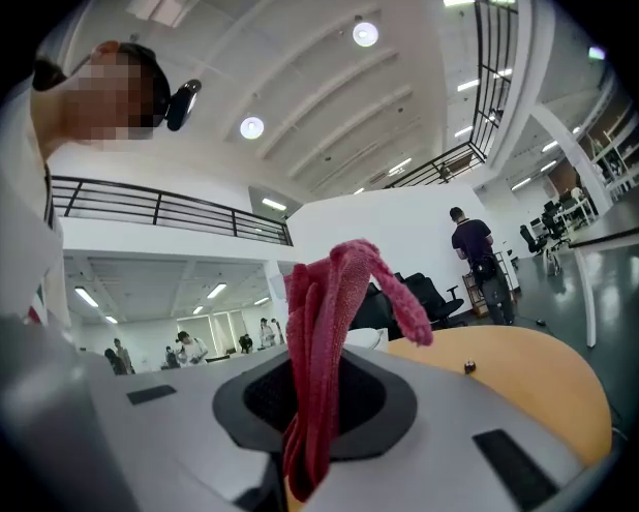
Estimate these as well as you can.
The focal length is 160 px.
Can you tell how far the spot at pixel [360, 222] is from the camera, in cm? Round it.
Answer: approx. 336 centimetres
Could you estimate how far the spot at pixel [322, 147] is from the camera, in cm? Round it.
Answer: approx. 532 centimetres
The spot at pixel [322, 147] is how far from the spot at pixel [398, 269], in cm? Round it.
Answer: approx. 523 centimetres
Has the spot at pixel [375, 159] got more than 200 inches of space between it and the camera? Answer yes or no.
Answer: yes
